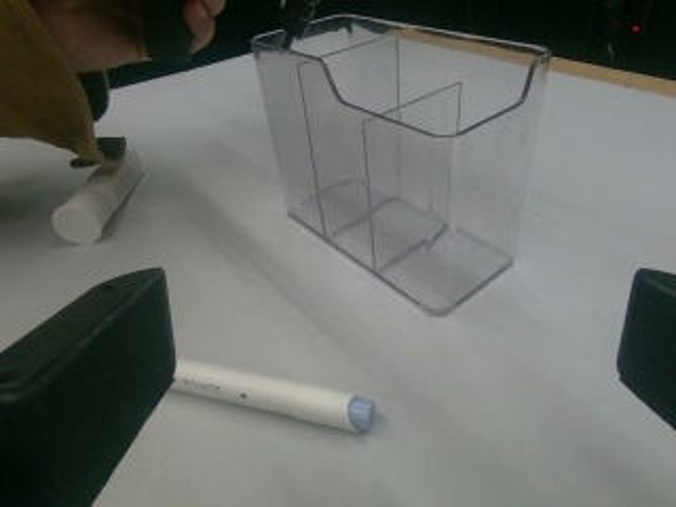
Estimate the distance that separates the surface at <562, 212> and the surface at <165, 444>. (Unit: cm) Close to 23.2cm.
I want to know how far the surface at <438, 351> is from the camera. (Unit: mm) The surface at <438, 351> sits about 191mm away.
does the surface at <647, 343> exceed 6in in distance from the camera No
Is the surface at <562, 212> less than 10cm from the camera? No
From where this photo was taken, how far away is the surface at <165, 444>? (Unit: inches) The camera is 6.7in from the surface at <165, 444>.
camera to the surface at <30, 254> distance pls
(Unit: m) The camera is 0.277m from the surface at <30, 254>.
